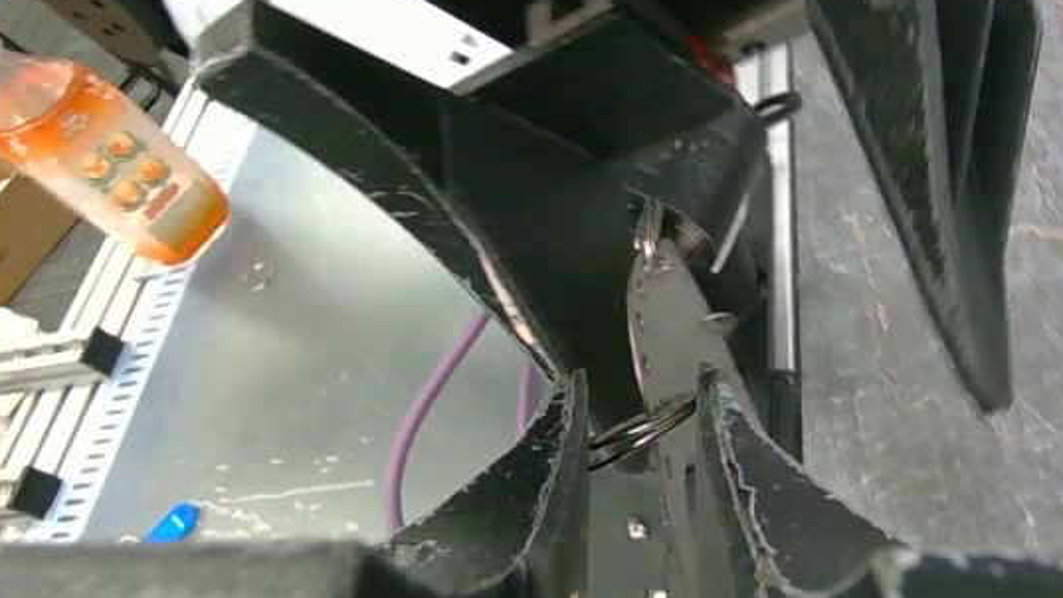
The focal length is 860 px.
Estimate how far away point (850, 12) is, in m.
0.12
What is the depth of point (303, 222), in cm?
63.9
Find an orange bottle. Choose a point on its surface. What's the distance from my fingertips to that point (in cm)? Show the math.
Where the fingertips would meet: at (645, 388), depth ≈ 15.0 cm
Orange bottle: at (97, 151), depth ≈ 56.7 cm
Forward = object depth - fingertip depth = 56.7 - 15.0 = 41.7 cm
Right of the fingertips ≈ -37.0 cm
Down from the fingertips ≈ -11.1 cm
Distance = sqrt(forward^2 + right^2 + down^2) = sqrt(41.7^2 + (-37.0)^2 + (-11.1)^2) = 56.8 cm
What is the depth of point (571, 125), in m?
0.20
